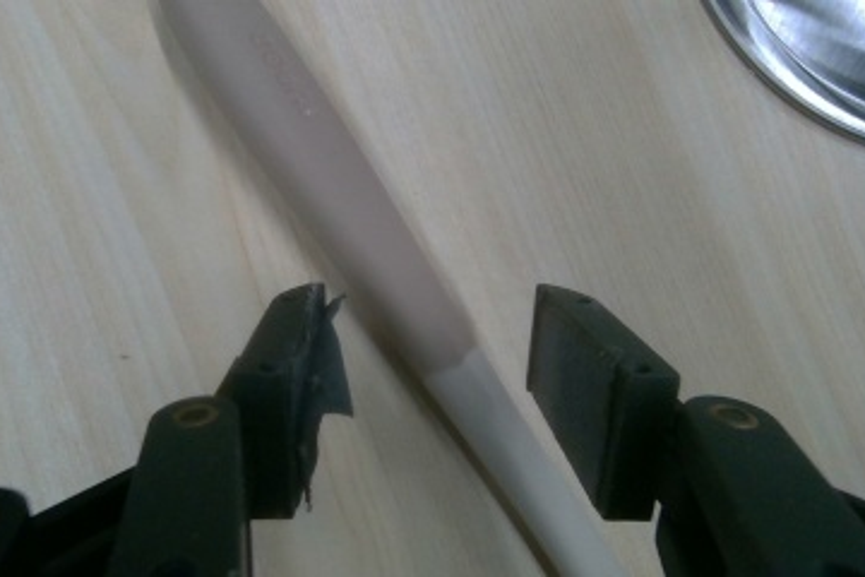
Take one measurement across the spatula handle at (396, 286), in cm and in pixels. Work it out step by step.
Actual span: about 2.1 cm
Opposite edges: (358, 312), (430, 264)
Span in the image = sqrt((430 - 358)^2 + (312 - 264)^2) = 87 px
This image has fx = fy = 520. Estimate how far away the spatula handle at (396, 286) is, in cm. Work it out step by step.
Distance from the camera = focal length * actual span / span in the image = 520 * 2.1 / 87 = 12.6 cm
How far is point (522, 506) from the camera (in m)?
0.125
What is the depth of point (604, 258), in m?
0.136
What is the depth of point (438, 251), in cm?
13.2
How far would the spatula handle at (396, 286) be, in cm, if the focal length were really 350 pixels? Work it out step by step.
Distance from the camera = focal length * actual span / span in the image = 350 * 2.1 / 87 = 8.4 cm
